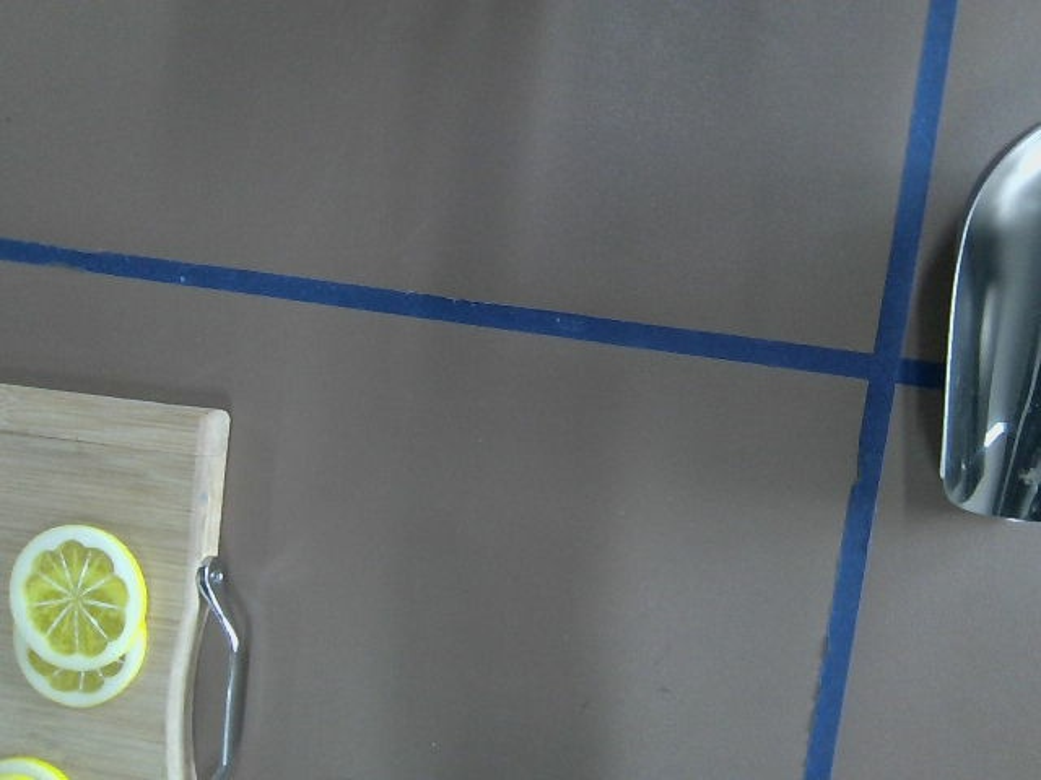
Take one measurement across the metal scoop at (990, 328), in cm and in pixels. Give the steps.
Real span ≈ 12.2 cm
Edge pixels: (990, 169), (990, 514)
Span in pixels = 514 − 169 = 345 px
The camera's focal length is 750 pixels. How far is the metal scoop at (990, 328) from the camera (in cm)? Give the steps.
Depth = focal length × real span / span in pixels = 750 × 12.2 / 345 = 26.5 cm
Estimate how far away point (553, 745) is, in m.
0.301
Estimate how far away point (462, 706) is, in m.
0.305
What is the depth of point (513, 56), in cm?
29.7
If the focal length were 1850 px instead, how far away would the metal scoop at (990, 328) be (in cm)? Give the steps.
Depth = focal length × real span / span in pixels = 1850 × 12.2 / 345 = 65.4 cm
